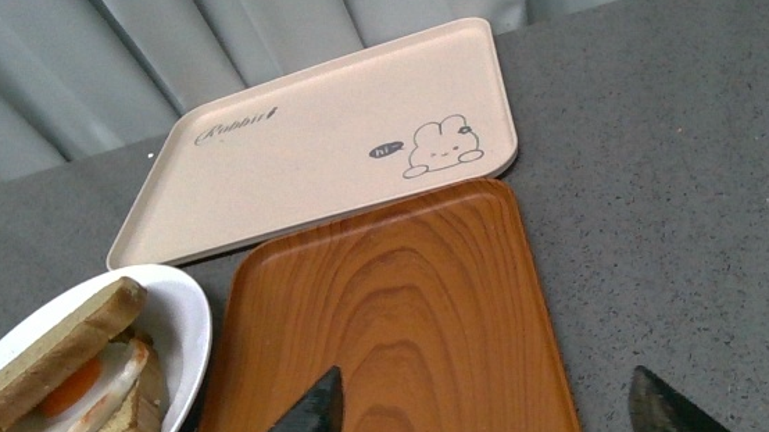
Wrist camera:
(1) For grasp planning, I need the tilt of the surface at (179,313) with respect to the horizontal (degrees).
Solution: 31°.
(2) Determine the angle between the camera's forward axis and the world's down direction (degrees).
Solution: 51°.
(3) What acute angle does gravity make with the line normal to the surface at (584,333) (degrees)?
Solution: 0°.
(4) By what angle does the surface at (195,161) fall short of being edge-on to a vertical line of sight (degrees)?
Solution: 88°.
